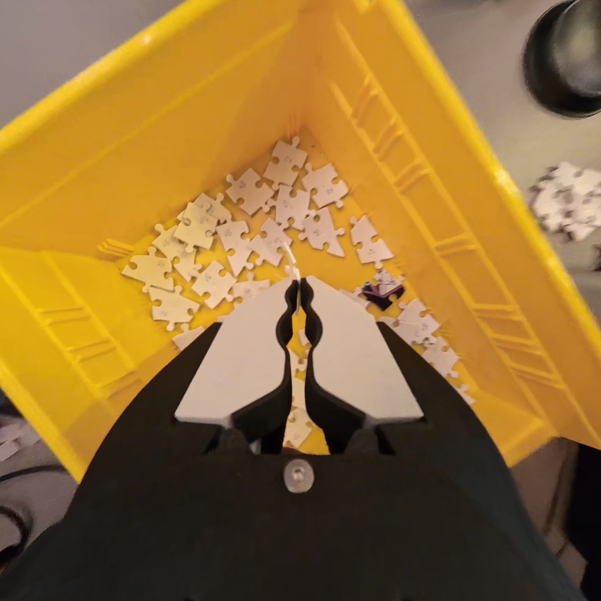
the yellow bin at 422,162 camera depth: 0.13m
point 587,451 z distance from camera: 0.24m
line length point 465,246 to the yellow bin at 422,162: 0.05m
point 163,287 depth from viewpoint: 0.19m
